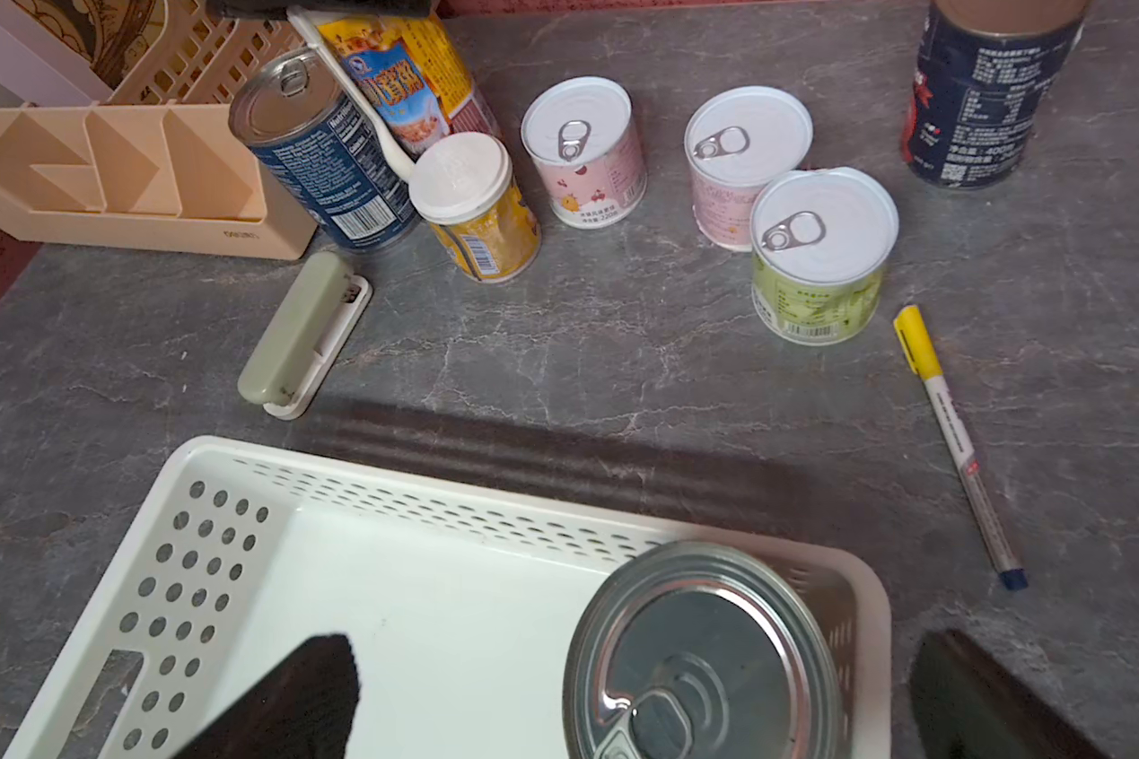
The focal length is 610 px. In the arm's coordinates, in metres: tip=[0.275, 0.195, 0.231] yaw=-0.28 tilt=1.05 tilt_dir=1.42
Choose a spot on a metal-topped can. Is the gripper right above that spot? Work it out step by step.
Metal-topped can: at (705, 712)
Where the gripper would land: (707, 707)
Gap right in the picture ~ -0.001 m
Gap up in the picture ~ -0.001 m
Picture right, in the arm's axes = (cos(yaw), sin(yaw)) = (cos(-0.28), sin(-0.28)) = (0.961, -0.276)
Picture up, in the arm's axes = (-sin(yaw), cos(yaw)) = (0.276, 0.961)
Move = gap right * picture right + gap up * picture up = -0.001 * (0.961, -0.276) + (-0.001) * (0.276, 0.961) = (-0.001, -0.001) m
Target = tip + move = (0.275, 0.195) + (-0.001, -0.001) = (0.274, 0.194) m
Distance to move = sqrt((-0.001)**2 + (-0.001)**2) = 0.001 m
Lined up (within 0.02 m)? 0.001 < 0.02, so yes
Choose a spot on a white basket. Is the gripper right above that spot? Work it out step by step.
White basket: at (173, 544)
Where the gripper would land: (707, 707)
Gap right in the picture ~ -0.265 m
Gap up in the picture ~ 0.067 m
Picture right, in the arm's axes = (cos(yaw), sin(yaw)) = (cos(-0.28), sin(-0.28)) = (0.961, -0.276)
Picture up, in the arm's axes = (-sin(yaw), cos(yaw)) = (0.276, 0.961)
Move = gap right * picture right + gap up * picture up = -0.265 * (0.961, -0.276) + 0.067 * (0.276, 0.961) = (-0.236, 0.138) m
Target = tip + move = (0.275, 0.195) + (-0.236, 0.138) = (0.039, 0.333) m
Distance to move = sqrt((-0.236)**2 + 0.138**2) = 0.273 m
Lined up (within 0.02 m)? 0.273 >= 0.02, so no
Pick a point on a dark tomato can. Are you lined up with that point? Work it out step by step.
Dark tomato can: at (985, 70)
Where the gripper would land: (707, 707)
Gap right in the picture ~ 0.162 m
Gap up in the picture ~ 0.268 m
Picture right, in the arm's axes = (cos(yaw), sin(yaw)) = (cos(-0.28), sin(-0.28)) = (0.961, -0.276)
Picture up, in the arm's axes = (-sin(yaw), cos(yaw)) = (0.276, 0.961)
Move = gap right * picture right + gap up * picture up = 0.162 * (0.961, -0.276) + 0.268 * (0.276, 0.961) = (0.230, 0.213) m
Target = tip + move = (0.275, 0.195) + (0.230, 0.213) = (0.505, 0.408) m
Distance to move = sqrt(0.230**2 + 0.213**2) = 0.313 m
Lined up (within 0.02 m)? 0.313 >= 0.02, so no
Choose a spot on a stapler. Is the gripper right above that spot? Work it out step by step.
Stapler: at (305, 335)
Where the gripper would land: (707, 707)
Gap right in the picture ~ -0.256 m
Gap up in the picture ~ 0.199 m
Picture right, in the arm's axes = (cos(yaw), sin(yaw)) = (cos(-0.28), sin(-0.28)) = (0.961, -0.276)
Picture up, in the arm's axes = (-sin(yaw), cos(yaw)) = (0.276, 0.961)
Move = gap right * picture right + gap up * picture up = -0.256 * (0.961, -0.276) + 0.199 * (0.276, 0.961) = (-0.191, 0.262) m
Target = tip + move = (0.275, 0.195) + (-0.191, 0.262) = (0.084, 0.457) m
Distance to move = sqrt((-0.191)**2 + 0.262**2) = 0.324 m
Lined up (within 0.02 m)? 0.324 >= 0.02, so no
